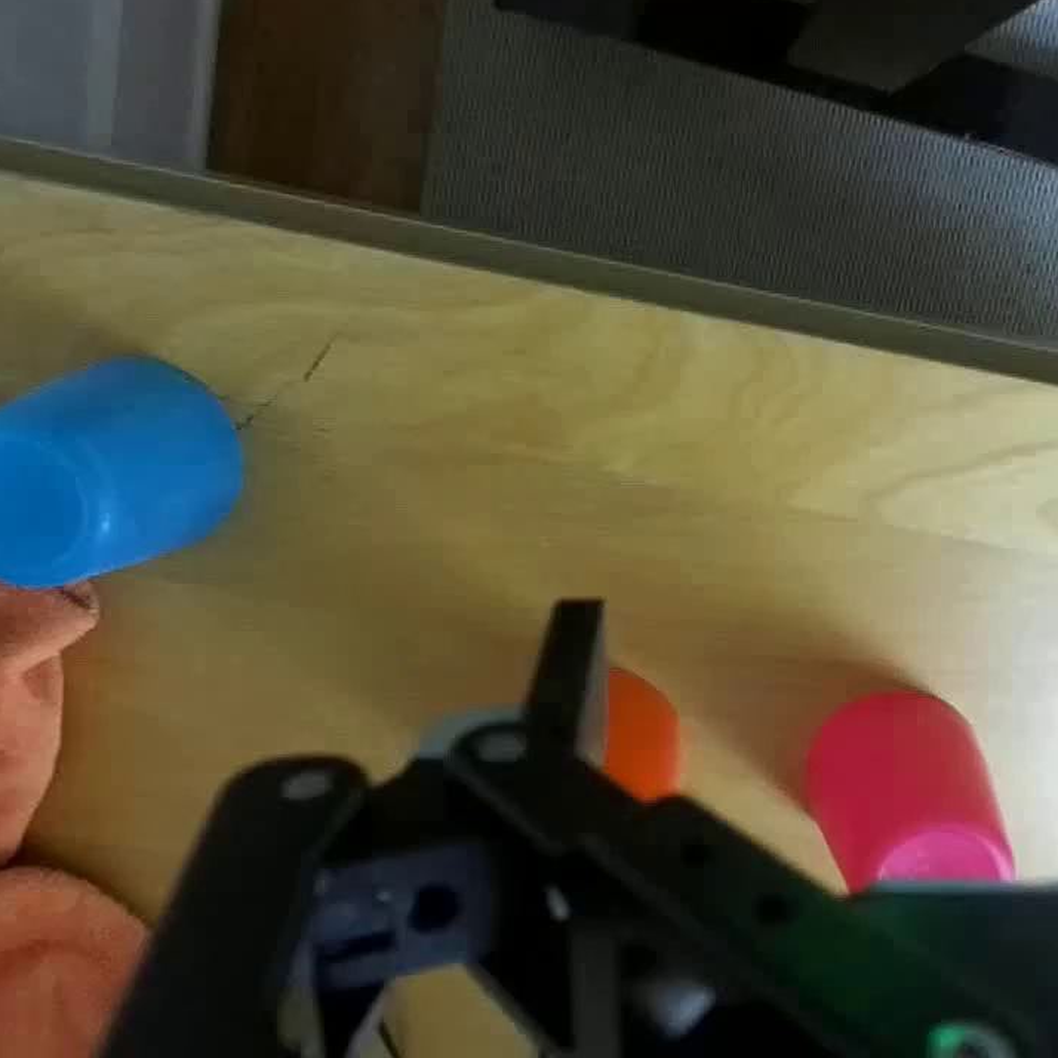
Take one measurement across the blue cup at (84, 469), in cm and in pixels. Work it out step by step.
Actual span ≈ 6.4 cm
Edges: (53, 382), (119, 566)
Span in pixels = √((119 − 53)² + (566 − 382)²) = 195 px
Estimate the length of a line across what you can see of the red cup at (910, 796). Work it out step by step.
Actual span ≈ 6.8 cm
Edges: (816, 823), (989, 774)
Span in pixels = √((989 − 816)² + (823 − 774)²) = 180 px
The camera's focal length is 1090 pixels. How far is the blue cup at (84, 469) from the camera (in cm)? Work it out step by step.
Depth = focal length × actual span ÷ span in pixels = 1090 × 6.4 ÷ 195 = 35.8 cm
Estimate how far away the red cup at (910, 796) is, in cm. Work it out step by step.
Depth = focal length × actual span ÷ span in pixels = 1090 × 6.8 ÷ 180 = 41.2 cm
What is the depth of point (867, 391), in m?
0.416
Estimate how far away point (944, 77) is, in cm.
105.5
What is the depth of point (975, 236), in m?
1.146
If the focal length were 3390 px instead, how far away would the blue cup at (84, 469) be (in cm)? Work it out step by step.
Depth = focal length × actual span ÷ span in pixels = 3390 × 6.4 ÷ 195 = 111.3 cm
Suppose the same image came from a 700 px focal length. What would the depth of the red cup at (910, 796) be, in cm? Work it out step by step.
Depth = focal length × actual span ÷ span in pixels = 700 × 6.8 ÷ 180 = 26.4 cm
